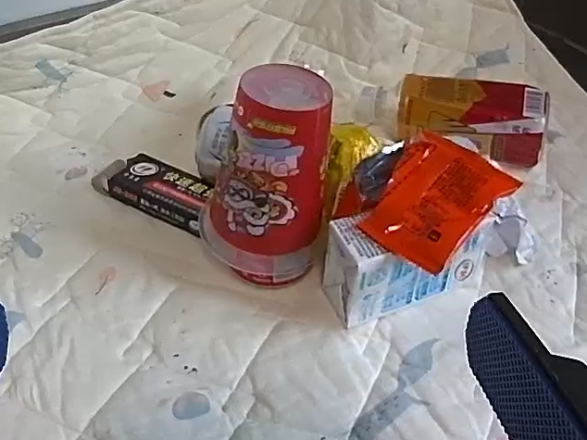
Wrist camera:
**Let me know the length of the red cup.
[a] 5.2 cm [b] 14.8 cm [c] 24.9 cm [d] 8.8 cm**
b

**Determine the physical width of the red cup.
[a] 6.2 cm [b] 3.4 cm**
a

**Checking: how far is the red cup from my camera right now?
[a] 7.6 cm [b] 3.5 cm [c] 16.3 cm [d] 34.9 cm**
d

